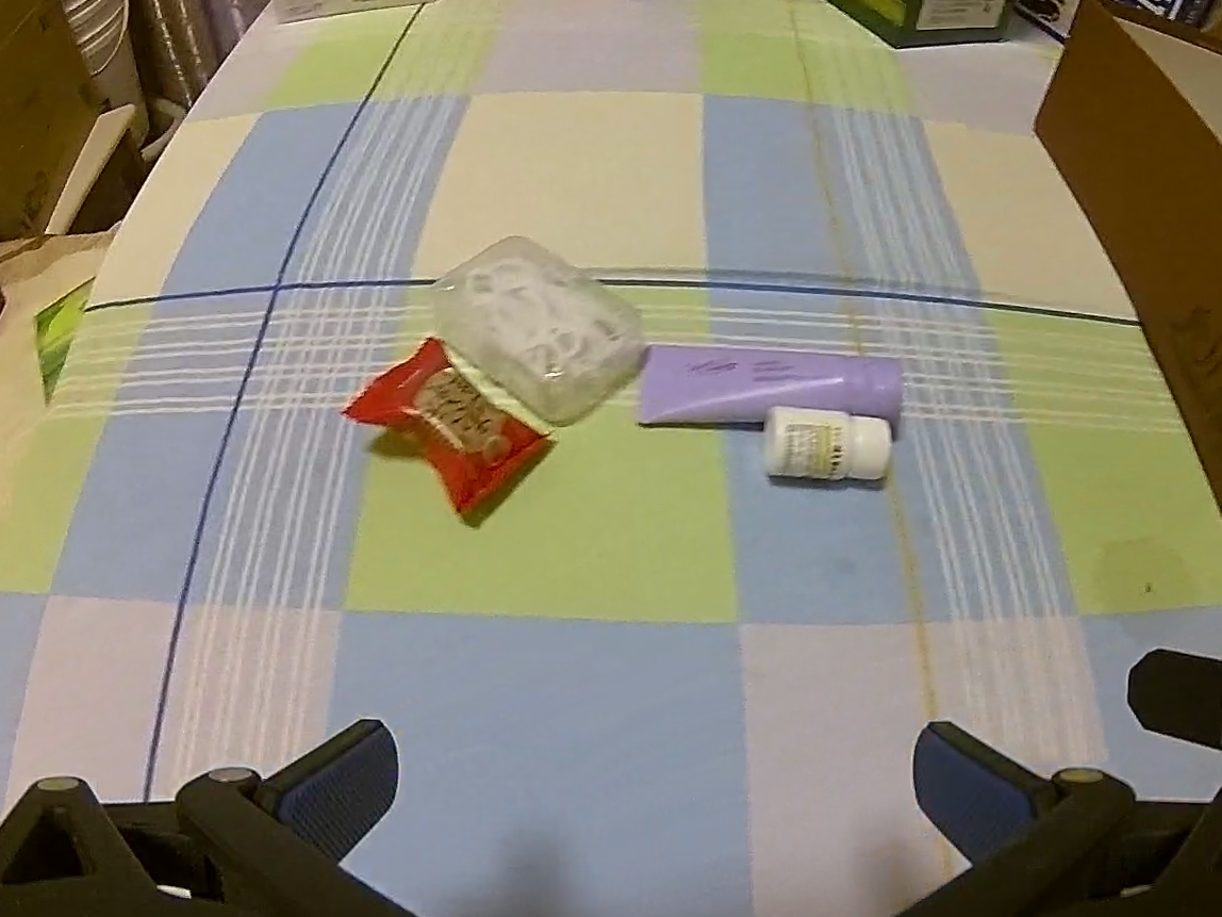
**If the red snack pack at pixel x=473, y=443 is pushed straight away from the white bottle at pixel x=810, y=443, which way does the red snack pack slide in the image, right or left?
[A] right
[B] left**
B

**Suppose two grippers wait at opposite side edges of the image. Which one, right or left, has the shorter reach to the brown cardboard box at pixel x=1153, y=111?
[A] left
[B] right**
B

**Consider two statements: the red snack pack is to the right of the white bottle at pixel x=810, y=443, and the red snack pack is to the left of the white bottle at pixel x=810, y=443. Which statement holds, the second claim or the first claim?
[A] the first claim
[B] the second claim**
B

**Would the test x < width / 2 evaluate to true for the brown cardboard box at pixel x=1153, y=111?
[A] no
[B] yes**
A

